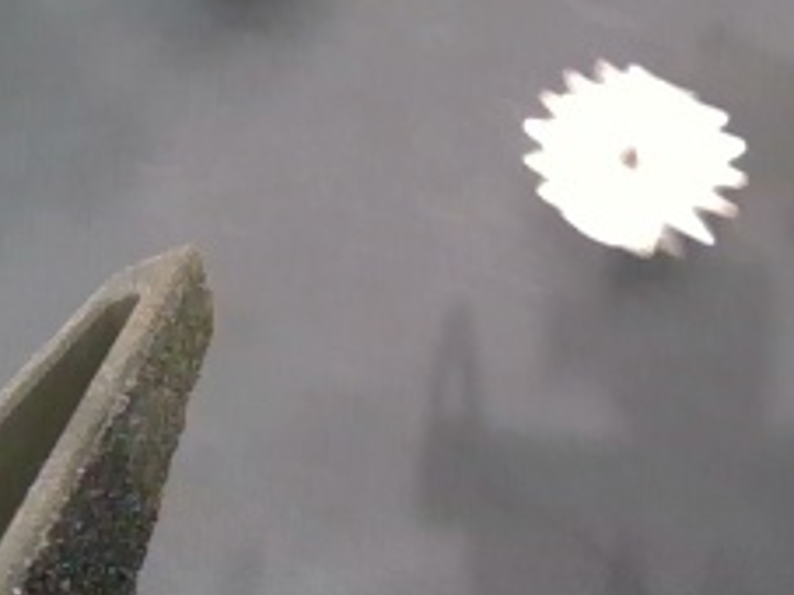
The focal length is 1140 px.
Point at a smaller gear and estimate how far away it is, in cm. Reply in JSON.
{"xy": [638, 152], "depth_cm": 27.2}
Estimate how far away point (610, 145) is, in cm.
27.2
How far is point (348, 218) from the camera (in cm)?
30.9
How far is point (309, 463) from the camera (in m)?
0.316
